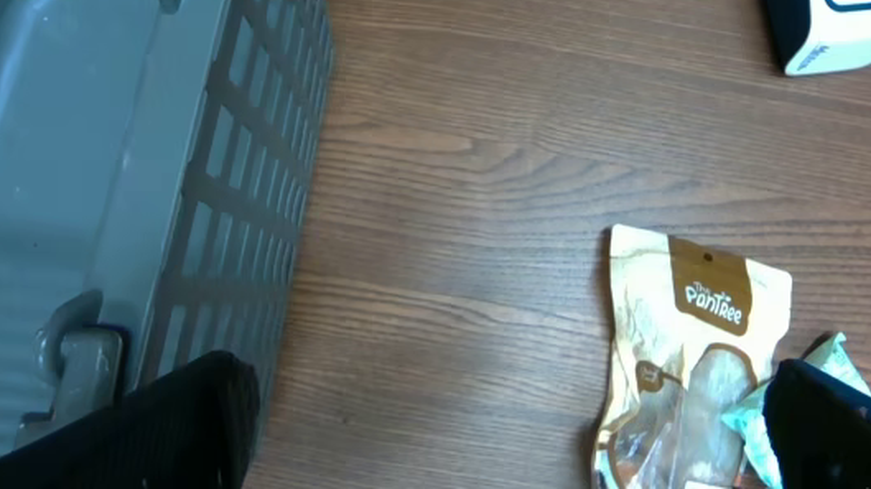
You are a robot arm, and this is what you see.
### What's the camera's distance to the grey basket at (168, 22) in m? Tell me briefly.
Roughly 0.162 meters.

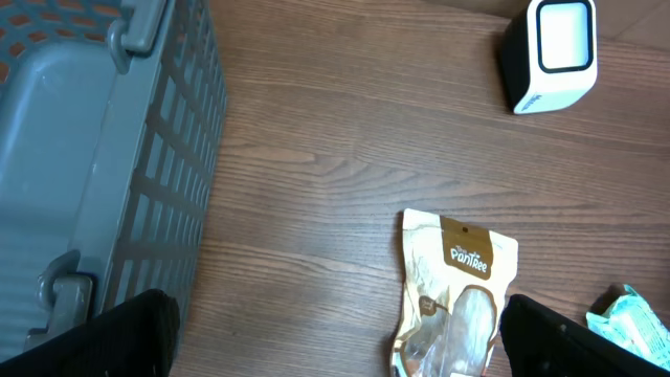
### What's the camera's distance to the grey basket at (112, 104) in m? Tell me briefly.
Roughly 0.158 meters.

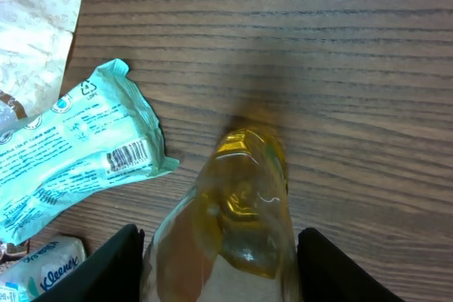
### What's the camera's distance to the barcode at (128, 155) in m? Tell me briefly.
Roughly 0.187 meters.

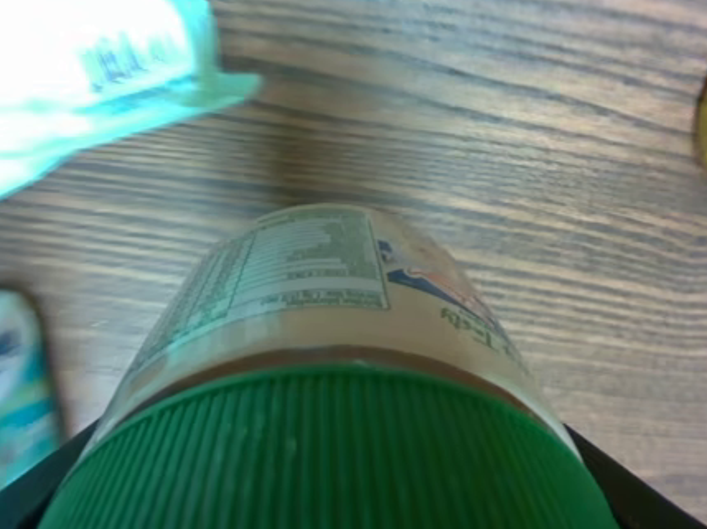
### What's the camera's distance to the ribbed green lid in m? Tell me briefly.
Roughly 0.052 meters.

